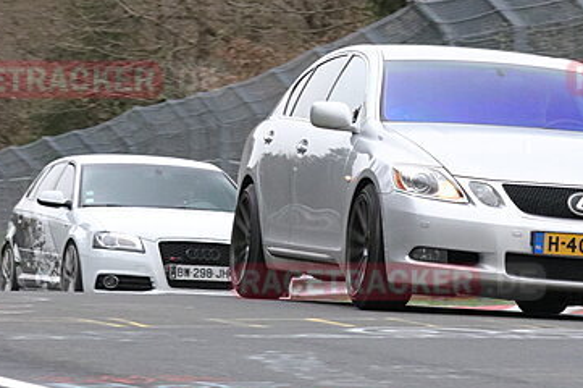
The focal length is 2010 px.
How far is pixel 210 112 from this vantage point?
23.9 metres

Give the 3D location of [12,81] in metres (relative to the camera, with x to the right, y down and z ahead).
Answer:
(-6.96, -2.80, 50.52)

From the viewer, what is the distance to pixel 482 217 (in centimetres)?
1058

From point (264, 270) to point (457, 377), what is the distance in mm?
6101

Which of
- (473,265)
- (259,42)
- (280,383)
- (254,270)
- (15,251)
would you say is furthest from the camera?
(259,42)

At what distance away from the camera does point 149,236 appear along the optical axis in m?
16.6

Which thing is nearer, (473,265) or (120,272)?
(473,265)

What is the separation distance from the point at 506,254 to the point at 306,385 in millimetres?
3671

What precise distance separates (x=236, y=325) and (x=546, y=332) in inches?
58.6

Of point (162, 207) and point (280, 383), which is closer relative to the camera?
point (280, 383)

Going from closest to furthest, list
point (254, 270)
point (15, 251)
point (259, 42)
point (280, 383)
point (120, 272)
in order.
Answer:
point (280, 383) → point (254, 270) → point (120, 272) → point (15, 251) → point (259, 42)

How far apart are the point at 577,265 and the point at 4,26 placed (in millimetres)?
41148

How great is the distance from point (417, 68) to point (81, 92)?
34941mm

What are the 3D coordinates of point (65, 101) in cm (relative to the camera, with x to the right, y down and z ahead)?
(-546, -225, 4893)

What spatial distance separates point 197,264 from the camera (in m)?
16.8

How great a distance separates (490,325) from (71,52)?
37.1 m

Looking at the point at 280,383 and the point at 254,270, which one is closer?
the point at 280,383

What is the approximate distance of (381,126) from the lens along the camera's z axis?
11.4 metres

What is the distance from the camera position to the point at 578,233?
10.6 meters

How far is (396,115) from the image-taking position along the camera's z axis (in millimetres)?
11639

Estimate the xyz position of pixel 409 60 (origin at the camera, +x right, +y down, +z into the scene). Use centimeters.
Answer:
(72, -81, 1222)

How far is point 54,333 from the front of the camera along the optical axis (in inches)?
356

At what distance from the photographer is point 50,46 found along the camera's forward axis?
4812 centimetres
